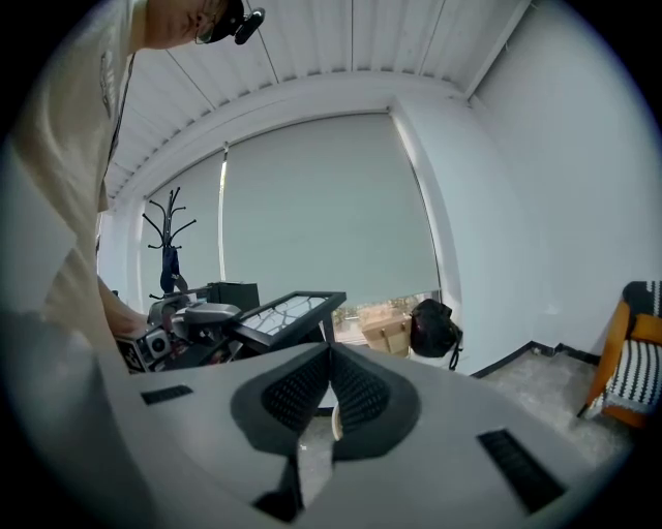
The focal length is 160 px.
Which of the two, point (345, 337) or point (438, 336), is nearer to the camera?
point (438, 336)

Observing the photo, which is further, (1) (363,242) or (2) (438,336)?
(1) (363,242)

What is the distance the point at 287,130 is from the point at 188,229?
1.397 metres

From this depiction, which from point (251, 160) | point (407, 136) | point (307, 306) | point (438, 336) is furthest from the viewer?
point (251, 160)

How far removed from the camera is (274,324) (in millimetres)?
170

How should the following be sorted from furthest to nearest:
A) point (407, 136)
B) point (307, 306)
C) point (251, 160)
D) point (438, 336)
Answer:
point (251, 160) → point (407, 136) → point (438, 336) → point (307, 306)

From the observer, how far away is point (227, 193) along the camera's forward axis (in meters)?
1.207

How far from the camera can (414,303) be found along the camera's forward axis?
1379 millimetres

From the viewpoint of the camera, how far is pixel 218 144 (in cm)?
123.1

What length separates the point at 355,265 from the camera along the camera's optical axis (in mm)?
1090

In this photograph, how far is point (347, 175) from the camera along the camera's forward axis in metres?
1.141

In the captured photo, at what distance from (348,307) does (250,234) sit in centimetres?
94.6

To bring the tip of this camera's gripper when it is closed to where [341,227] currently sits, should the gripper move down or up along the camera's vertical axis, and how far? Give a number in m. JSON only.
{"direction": "up", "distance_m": 0.312}

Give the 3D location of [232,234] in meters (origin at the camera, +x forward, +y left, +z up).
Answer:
(1.172, 0.846, 0.248)

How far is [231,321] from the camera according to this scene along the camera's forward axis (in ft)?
0.563

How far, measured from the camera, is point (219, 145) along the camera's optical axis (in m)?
1.243

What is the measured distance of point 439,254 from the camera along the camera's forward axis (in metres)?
1.035

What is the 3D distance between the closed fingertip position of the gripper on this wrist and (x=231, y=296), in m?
0.745

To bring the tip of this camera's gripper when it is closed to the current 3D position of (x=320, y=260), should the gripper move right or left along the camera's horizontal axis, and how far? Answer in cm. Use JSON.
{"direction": "left", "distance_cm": 8.2}

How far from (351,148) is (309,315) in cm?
144.7

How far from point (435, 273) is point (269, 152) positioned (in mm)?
1762

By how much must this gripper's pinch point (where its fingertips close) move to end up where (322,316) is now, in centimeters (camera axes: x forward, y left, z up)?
(9.7, 0.7, -1.9)

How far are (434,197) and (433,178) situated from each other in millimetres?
140

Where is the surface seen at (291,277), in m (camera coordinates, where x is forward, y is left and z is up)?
(1.113, 0.302, -0.103)

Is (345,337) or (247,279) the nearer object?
(247,279)

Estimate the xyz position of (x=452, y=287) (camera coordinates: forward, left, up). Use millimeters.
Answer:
(912, -825, -168)

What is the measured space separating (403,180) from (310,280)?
1084 mm
